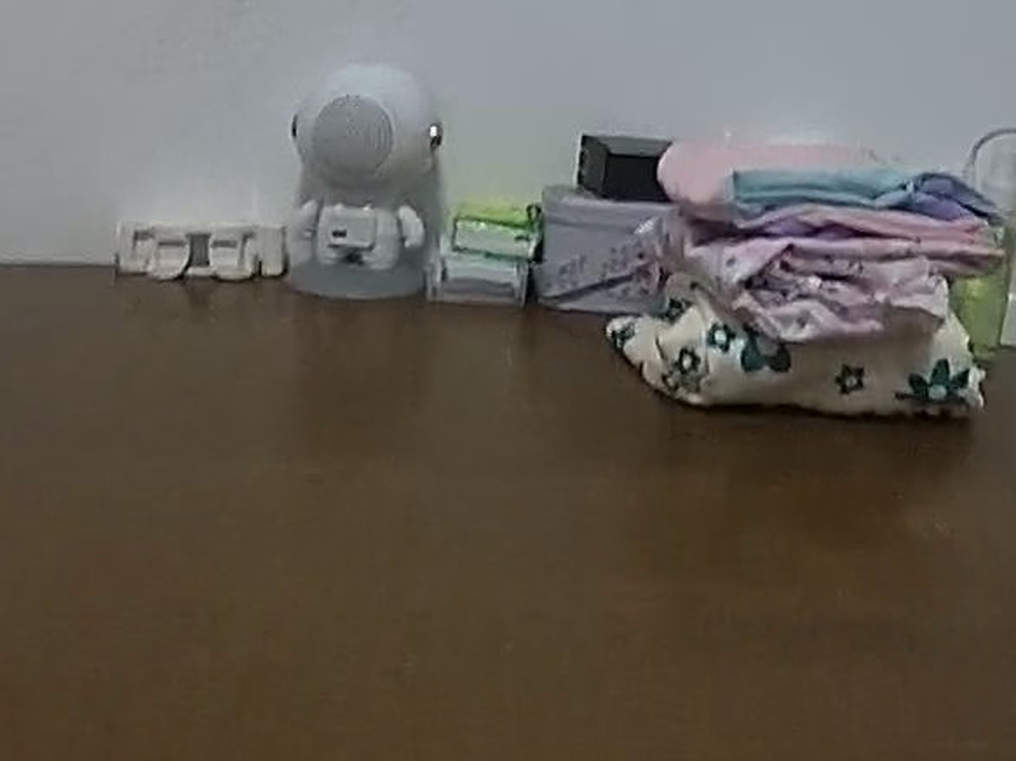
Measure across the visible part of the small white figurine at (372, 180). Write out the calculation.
Actual span ~ 7.1 cm
Edges: (303, 178), (427, 182)
Span in pixels = sqrt((427 - 303)**2 + (182 - 178)**2) = 124 px
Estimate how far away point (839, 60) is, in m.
0.75
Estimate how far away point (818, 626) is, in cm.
39.3
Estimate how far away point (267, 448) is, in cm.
47.9
